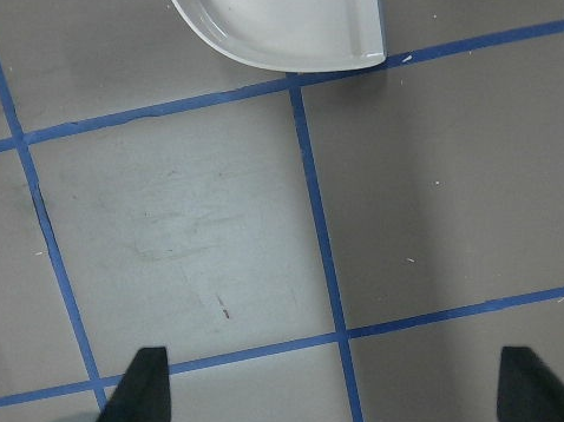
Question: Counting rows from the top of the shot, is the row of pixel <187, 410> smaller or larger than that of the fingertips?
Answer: The row number is larger for pixel <187, 410>.

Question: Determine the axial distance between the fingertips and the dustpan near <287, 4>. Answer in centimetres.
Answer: Around 32.1 cm to go.

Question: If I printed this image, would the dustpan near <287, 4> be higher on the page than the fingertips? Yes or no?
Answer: Yes.

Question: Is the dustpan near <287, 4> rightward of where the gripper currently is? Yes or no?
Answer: No.

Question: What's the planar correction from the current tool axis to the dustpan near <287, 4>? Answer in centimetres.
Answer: Shift 2.5 cm left and 14.8 cm up.

